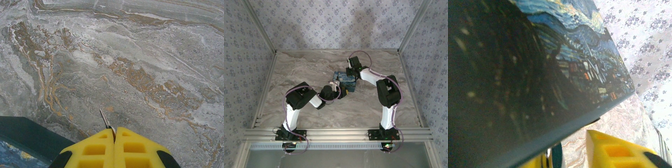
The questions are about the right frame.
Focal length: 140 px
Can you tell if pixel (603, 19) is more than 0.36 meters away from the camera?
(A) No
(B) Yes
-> B
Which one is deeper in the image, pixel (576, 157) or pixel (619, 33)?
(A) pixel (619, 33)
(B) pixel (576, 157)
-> A
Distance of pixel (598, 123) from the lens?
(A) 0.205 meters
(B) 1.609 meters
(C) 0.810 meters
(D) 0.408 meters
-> A
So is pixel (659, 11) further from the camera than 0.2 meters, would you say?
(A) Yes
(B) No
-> A
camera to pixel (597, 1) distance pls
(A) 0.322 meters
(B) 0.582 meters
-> B
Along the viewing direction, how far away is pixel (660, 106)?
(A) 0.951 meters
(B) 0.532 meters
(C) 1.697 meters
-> B
